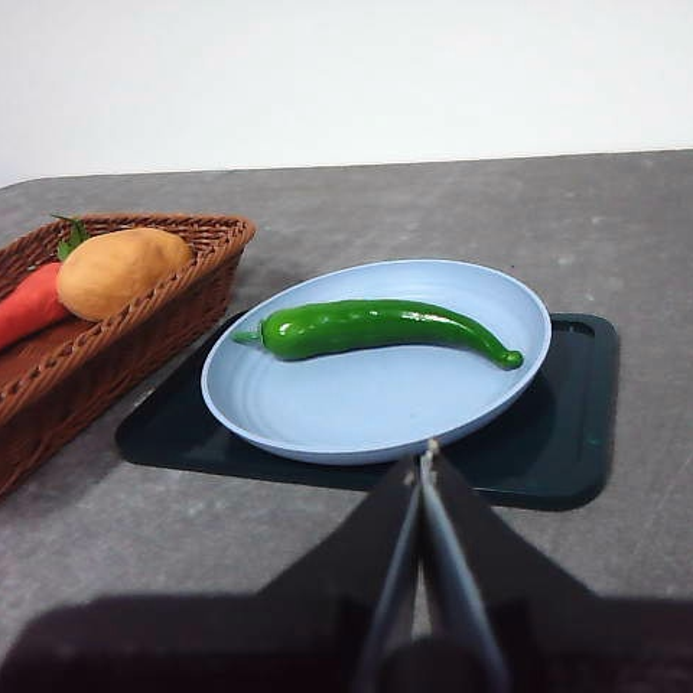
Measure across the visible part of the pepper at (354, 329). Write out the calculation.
Actual size ≈ 14.1 cm
Edge pixels: (260, 326), (494, 335)
Size in pixels = √((494 - 260)² + (335 - 326)²) = 234 px
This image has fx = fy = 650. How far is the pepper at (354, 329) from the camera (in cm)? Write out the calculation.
Distance = focal length × actual size / size in pixels = 650 × 14.1 / 234 = 39.2 cm
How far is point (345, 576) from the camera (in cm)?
8.3
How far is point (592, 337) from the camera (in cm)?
39.2
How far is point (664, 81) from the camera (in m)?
0.642
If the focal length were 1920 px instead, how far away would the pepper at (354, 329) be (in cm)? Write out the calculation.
Distance = focal length × actual size / size in pixels = 1920 × 14.1 / 234 = 115.7 cm
